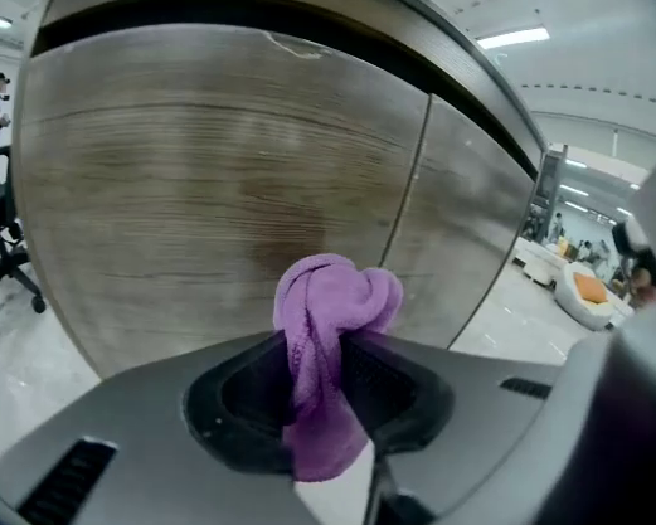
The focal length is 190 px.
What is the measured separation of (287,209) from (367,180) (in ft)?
0.233

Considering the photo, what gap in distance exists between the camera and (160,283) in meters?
0.129

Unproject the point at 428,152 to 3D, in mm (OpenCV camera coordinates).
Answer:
(101, -104, 157)

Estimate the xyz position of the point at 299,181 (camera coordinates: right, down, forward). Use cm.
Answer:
(-2.1, -5.9, 13.1)

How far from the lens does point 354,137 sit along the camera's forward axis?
0.127 metres

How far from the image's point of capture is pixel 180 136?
85mm

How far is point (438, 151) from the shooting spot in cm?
16.1

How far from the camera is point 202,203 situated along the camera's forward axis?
0.113 m

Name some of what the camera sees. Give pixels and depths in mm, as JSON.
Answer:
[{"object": "bunched purple cloth", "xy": [331, 309], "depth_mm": 94}, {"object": "wood-grain cabinet doors", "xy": [219, 169], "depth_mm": 106}]

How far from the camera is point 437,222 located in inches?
8.22

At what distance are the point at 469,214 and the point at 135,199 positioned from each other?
14.05 inches

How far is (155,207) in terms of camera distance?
0.328 ft

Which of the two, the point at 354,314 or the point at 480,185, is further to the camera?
the point at 480,185

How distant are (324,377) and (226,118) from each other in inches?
6.50

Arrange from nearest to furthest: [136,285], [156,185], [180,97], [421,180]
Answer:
[180,97]
[156,185]
[136,285]
[421,180]

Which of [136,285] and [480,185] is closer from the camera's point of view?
[136,285]

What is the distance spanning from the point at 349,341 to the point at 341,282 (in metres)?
0.030

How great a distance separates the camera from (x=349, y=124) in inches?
4.74
